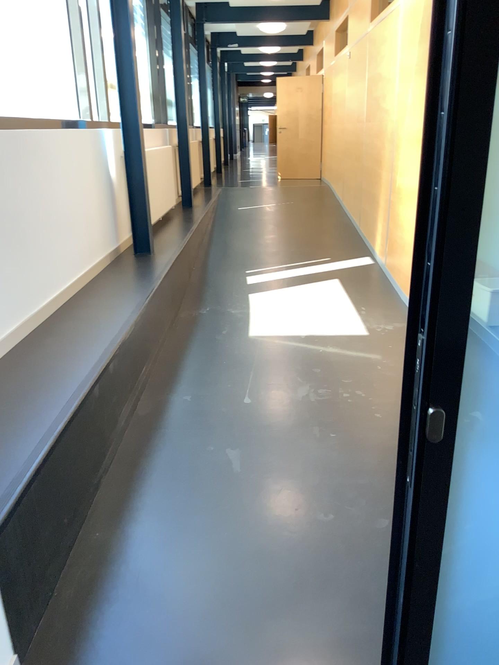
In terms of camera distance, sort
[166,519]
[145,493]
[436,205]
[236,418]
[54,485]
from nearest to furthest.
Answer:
[436,205] → [54,485] → [166,519] → [145,493] → [236,418]

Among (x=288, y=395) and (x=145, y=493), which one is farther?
(x=288, y=395)

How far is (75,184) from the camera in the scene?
12.4 ft

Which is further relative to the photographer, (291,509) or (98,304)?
(98,304)

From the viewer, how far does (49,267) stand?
10.8ft

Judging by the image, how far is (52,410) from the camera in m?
2.17

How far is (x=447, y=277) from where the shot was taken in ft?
3.09

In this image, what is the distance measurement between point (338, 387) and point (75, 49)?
122 inches

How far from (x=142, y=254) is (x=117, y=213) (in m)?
0.41

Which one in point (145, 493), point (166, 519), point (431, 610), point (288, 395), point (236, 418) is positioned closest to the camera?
point (431, 610)

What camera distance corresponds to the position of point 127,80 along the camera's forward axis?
178 inches

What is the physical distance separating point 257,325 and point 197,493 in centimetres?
217

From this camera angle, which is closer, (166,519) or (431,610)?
(431,610)

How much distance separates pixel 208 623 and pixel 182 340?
2.56m

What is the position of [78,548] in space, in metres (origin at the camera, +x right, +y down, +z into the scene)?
(-0.65, 0.86, 2.12)

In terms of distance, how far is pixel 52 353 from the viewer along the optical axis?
2717mm

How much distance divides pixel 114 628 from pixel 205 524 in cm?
55

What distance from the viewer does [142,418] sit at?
3.08m

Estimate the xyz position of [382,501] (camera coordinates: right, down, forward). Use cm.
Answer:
(57, 75, 236)

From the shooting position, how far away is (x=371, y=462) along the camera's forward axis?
2643 mm

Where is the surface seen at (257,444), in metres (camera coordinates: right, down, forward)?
(0.05, 0.61, 2.81)

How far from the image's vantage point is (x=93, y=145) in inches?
166

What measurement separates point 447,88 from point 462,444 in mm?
647
